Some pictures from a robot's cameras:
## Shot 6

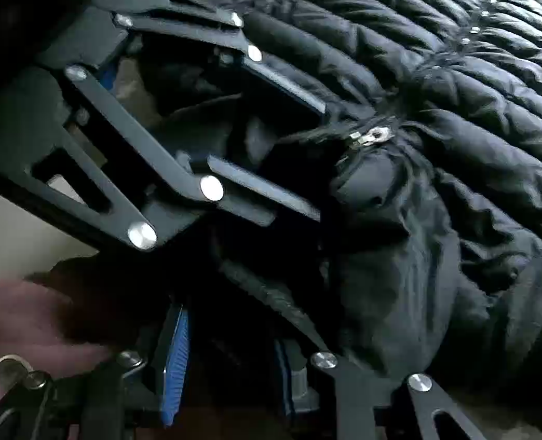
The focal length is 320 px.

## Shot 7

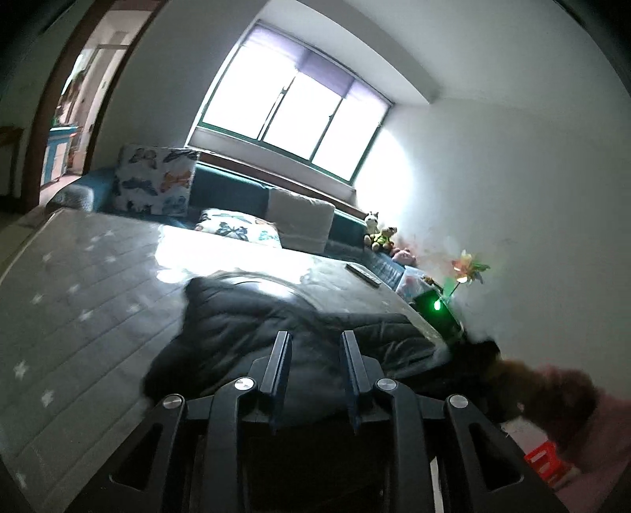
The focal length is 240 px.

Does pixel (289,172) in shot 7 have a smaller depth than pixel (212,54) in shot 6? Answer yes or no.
No
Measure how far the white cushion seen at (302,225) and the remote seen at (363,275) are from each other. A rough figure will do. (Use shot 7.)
Roughly 1.39 m
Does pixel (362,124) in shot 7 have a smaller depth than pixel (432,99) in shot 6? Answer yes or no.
No
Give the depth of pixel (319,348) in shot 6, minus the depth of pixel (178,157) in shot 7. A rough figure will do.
-1.41 m
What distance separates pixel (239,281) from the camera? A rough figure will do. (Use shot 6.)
Roughly 0.11 m
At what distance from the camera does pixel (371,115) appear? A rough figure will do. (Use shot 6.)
Roughly 0.19 m
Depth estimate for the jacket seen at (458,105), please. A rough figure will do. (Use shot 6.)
Roughly 0.16 m
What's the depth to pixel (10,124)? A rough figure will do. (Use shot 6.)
Roughly 0.05 m
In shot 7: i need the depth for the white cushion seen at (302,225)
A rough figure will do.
Roughly 2.28 m
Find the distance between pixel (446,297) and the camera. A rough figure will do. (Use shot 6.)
Roughly 0.11 m
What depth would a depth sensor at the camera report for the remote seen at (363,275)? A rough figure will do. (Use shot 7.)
Roughly 1.00 m
